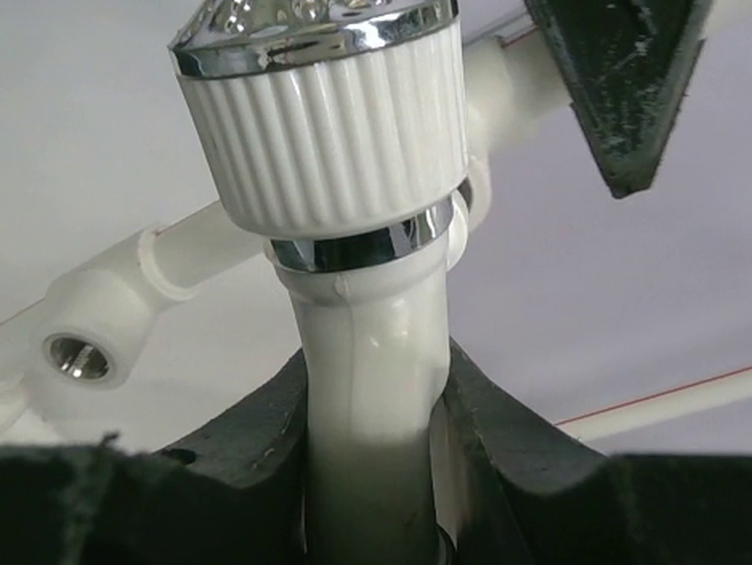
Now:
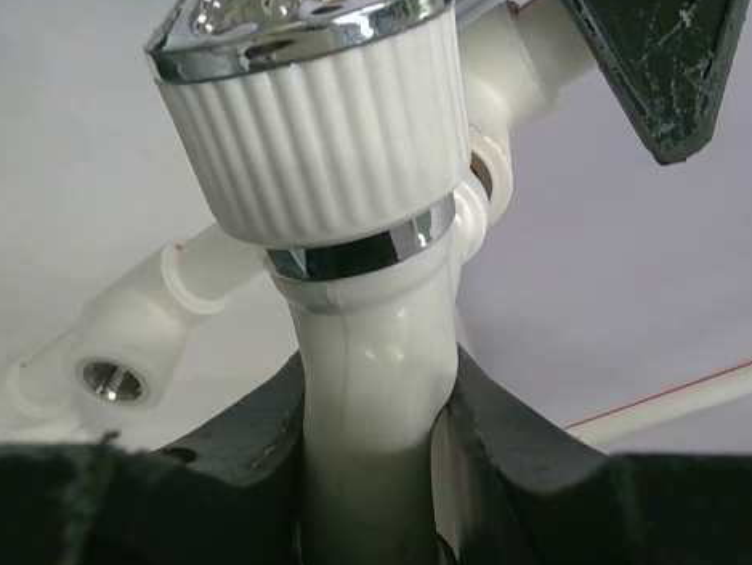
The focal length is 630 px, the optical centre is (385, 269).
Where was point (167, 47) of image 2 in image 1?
moved
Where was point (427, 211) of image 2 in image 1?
moved
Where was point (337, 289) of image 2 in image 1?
moved
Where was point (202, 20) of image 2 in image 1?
moved
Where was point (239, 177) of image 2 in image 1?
moved
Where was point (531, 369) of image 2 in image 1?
hidden
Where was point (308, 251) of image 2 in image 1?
moved
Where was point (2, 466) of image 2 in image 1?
on the gripper
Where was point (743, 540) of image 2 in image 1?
on the gripper
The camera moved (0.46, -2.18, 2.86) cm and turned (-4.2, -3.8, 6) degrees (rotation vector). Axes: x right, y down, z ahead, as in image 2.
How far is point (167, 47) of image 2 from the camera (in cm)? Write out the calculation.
Same point in image 1: it moved, so can't triangulate
Depth ~ 7.9 cm
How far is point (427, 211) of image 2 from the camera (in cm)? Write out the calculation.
Same point in image 1: it moved, so can't triangulate
Depth ~ 9.3 cm
